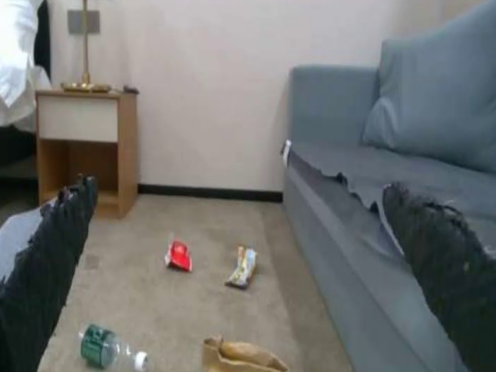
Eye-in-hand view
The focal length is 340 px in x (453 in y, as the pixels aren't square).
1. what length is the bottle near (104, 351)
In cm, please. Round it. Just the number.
17
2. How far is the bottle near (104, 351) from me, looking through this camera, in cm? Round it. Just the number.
78
